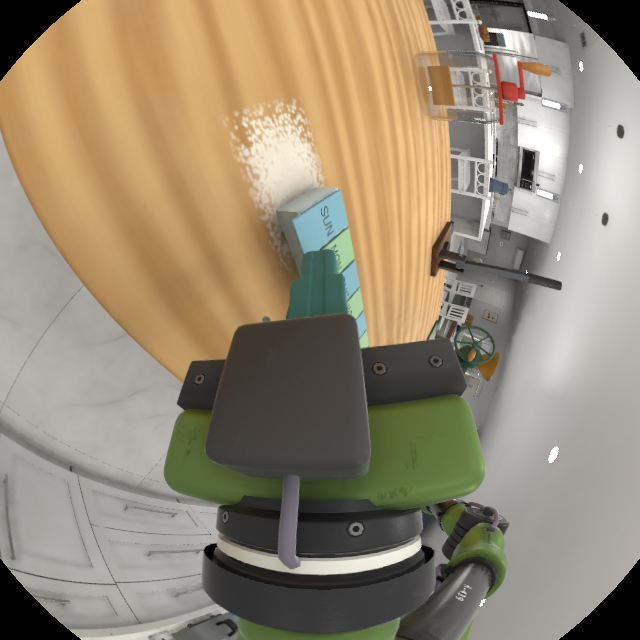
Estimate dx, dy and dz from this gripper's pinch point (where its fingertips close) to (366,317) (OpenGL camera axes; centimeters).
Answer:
(7.3, -3.0, -22.4)

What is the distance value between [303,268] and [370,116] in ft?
0.81

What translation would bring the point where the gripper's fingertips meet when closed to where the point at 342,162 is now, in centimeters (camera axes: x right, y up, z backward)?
(2.2, 13.1, -5.9)

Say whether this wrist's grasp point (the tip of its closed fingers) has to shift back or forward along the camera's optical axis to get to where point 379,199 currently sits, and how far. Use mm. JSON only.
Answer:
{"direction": "forward", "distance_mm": 138}

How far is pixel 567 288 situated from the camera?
205.1 centimetres

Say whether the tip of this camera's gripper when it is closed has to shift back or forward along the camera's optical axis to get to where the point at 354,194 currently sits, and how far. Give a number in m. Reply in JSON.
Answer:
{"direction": "forward", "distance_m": 0.094}

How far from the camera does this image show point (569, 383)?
4.630 ft

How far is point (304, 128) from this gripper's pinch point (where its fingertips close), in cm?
13.4

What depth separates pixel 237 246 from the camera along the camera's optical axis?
0.17 metres

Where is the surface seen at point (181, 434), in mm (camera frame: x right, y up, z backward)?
(-43, -36, -61)

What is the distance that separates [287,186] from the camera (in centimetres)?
17.7

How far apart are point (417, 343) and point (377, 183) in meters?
0.28

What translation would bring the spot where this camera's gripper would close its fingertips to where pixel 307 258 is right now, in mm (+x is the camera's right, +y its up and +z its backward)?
(-8, 2, 16)

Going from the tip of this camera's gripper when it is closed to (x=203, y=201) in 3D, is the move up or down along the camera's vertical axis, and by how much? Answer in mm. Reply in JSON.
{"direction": "up", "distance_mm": 44}

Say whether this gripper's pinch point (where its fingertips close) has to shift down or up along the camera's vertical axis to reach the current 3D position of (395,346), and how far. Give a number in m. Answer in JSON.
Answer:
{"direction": "down", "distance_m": 0.042}

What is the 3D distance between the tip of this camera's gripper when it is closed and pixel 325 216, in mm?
58

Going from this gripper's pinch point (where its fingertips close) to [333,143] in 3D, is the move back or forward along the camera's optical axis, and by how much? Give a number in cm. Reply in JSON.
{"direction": "forward", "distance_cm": 3.9}

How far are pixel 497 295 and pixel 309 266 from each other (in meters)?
9.16

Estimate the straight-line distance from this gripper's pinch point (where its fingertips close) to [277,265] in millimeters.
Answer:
62

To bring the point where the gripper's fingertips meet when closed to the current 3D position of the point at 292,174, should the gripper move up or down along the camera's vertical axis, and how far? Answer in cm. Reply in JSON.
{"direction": "up", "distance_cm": 8.9}
